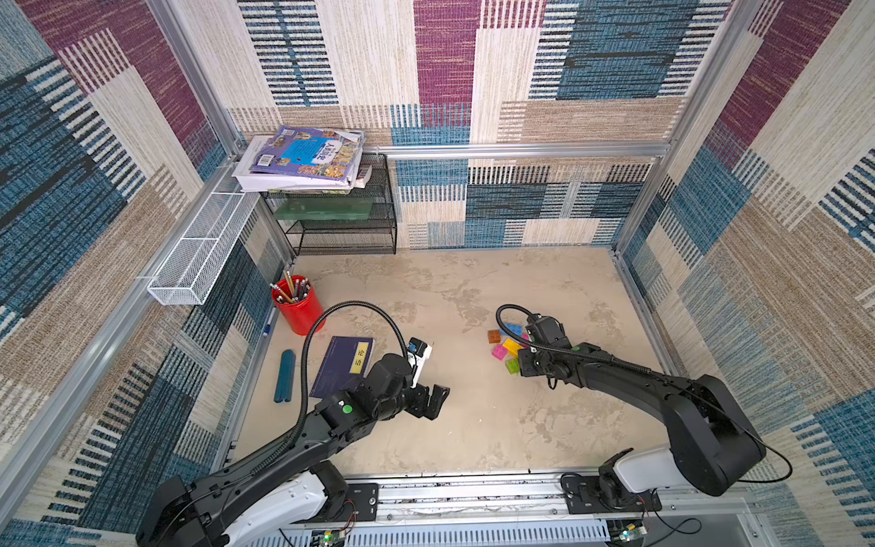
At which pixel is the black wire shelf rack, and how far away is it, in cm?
(362, 218), 96.2 cm
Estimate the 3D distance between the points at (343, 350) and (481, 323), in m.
0.410
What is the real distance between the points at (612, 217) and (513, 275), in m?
0.394
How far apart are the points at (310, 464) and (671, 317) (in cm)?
101.7
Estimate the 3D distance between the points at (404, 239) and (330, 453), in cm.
82.0
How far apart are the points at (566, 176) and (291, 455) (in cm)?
100.4
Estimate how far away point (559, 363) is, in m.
0.667
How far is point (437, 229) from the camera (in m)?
1.209
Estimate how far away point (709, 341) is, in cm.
87.2
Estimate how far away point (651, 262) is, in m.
1.101
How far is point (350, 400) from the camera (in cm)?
58.2
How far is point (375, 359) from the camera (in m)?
0.971
